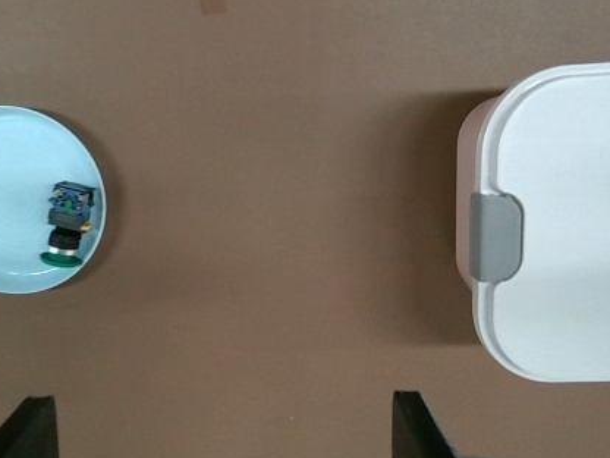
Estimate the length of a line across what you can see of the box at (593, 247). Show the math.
Physical size ~ 23.2 cm
Endpoints: (593, 65), (593, 380)
Apparent size = 380 - 65 = 315 px
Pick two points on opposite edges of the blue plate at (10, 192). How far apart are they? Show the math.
Physical size ~ 18.4 cm
Endpoints: (10, 106), (10, 292)
Apparent size = 292 - 106 = 186 px
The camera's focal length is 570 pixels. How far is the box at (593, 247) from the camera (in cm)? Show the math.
Depth = focal length * physical size / apparent size = 570 * 23.2 / 315 = 42.0 cm
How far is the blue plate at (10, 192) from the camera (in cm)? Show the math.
Depth = focal length * physical size / apparent size = 570 * 18.4 / 186 = 56.4 cm
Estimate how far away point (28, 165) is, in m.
0.554
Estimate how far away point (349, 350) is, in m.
0.585
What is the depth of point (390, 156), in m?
0.549
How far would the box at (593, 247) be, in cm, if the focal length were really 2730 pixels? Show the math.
Depth = focal length * physical size / apparent size = 2730 * 23.2 / 315 = 201.1 cm
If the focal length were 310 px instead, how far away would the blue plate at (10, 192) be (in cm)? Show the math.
Depth = focal length * physical size / apparent size = 310 * 18.4 / 186 = 30.7 cm
